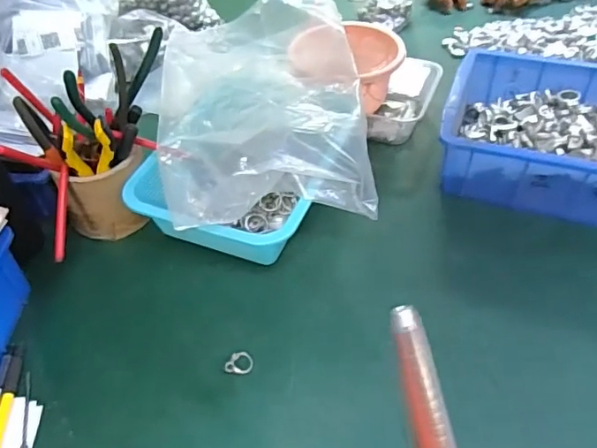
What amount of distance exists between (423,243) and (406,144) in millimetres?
182

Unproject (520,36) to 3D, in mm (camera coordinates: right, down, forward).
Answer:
(347, -294, 806)

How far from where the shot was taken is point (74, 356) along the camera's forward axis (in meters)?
0.476

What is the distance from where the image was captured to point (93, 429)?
42.9 centimetres

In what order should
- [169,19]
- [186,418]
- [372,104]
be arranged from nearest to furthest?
[186,418] < [372,104] < [169,19]

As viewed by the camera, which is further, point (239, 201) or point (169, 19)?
point (169, 19)

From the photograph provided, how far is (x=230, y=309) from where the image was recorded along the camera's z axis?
0.499 metres

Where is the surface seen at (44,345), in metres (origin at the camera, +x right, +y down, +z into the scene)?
(-0.244, 0.116, 0.484)

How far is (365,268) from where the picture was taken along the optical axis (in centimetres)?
53.1

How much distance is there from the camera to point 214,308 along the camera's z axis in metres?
0.502

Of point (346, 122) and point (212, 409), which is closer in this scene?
point (212, 409)

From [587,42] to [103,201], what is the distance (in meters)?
0.711

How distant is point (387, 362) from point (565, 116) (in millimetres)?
366

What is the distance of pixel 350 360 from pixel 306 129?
21.3cm

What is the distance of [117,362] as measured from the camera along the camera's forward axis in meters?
0.472

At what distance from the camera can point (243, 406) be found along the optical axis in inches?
17.15

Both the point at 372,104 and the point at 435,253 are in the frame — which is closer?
the point at 435,253

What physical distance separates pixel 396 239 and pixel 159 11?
558mm

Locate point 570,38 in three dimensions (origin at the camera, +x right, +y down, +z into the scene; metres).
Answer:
(0.410, -0.281, 0.781)

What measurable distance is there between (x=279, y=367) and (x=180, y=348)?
0.313ft

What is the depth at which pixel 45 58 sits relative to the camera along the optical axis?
581 mm

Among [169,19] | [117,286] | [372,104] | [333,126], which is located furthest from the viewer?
[169,19]

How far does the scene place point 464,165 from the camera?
556 millimetres
